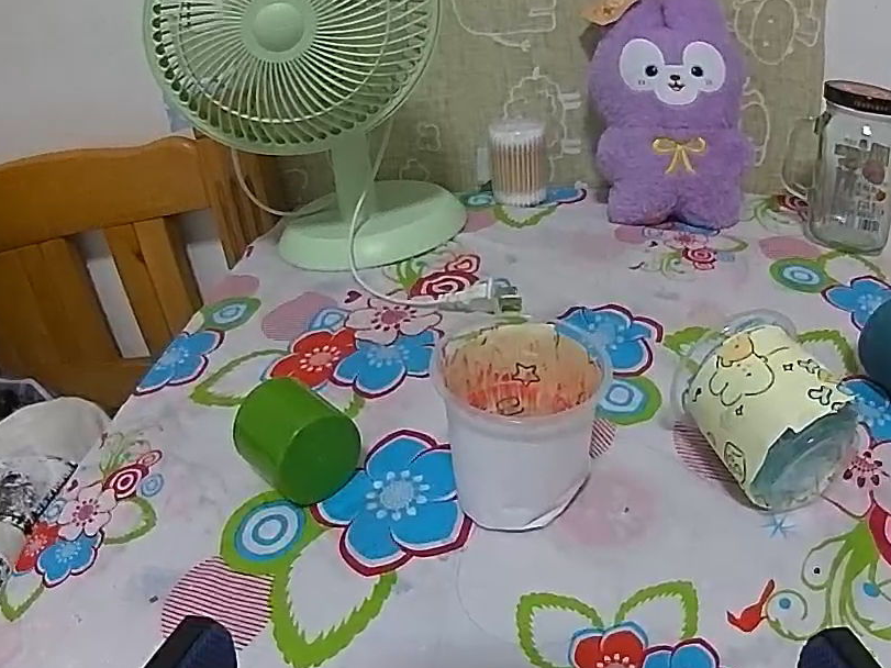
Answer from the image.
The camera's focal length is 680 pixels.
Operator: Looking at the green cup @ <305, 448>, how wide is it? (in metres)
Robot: 0.067 metres wide.
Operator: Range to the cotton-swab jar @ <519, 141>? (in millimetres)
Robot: It's roughly 585 millimetres from the lens.
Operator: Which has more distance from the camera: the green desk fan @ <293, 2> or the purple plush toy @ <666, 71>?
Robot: The purple plush toy is further away.
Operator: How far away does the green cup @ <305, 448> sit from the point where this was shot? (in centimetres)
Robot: Roughly 31.0 centimetres from the viewpoint.
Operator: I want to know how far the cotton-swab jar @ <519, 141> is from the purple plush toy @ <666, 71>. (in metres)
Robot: Best guess: 0.152 metres.
